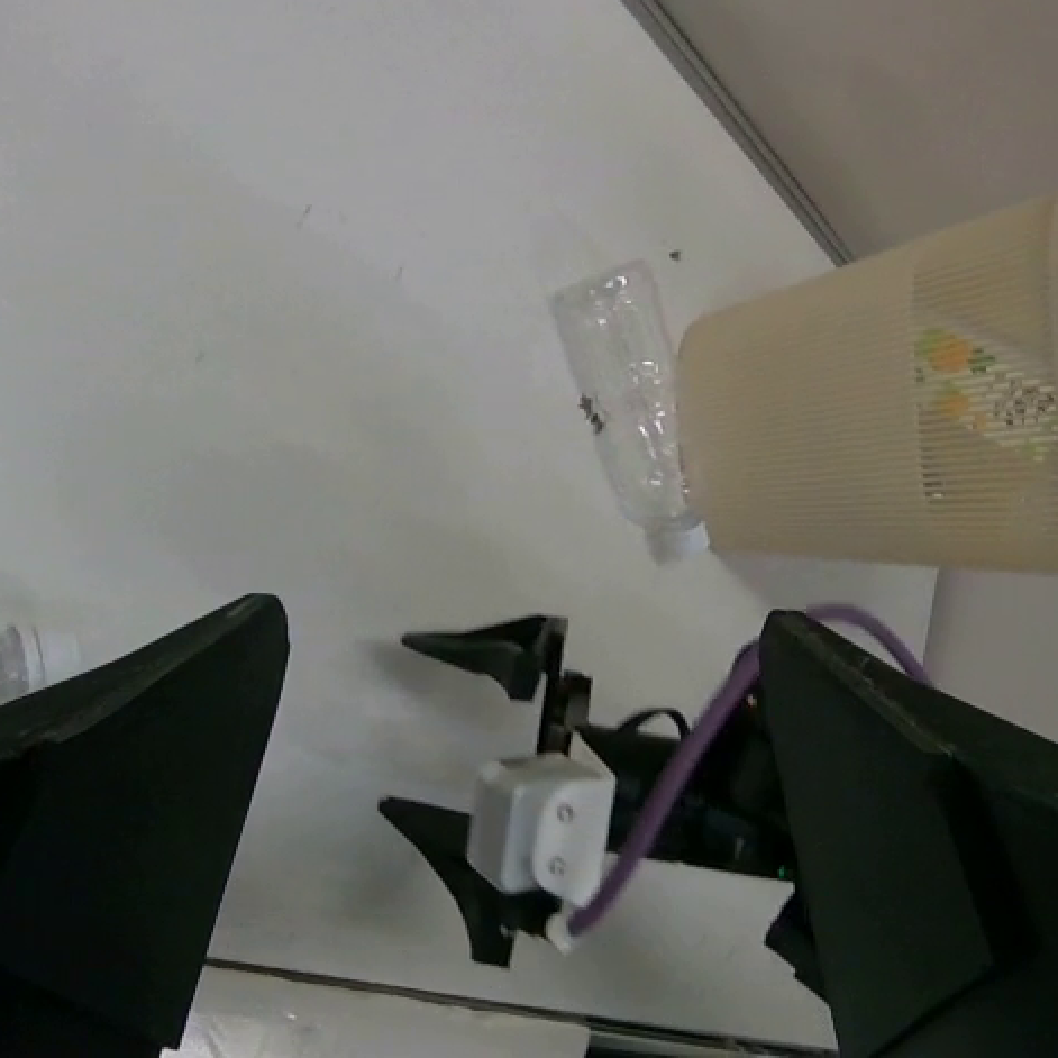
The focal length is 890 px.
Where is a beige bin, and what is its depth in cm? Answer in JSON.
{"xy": [982, 396], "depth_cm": 50.5}
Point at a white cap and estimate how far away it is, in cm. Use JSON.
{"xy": [52, 652], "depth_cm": 39.2}
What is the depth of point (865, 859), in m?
0.100
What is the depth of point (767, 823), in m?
0.375
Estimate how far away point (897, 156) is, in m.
0.780
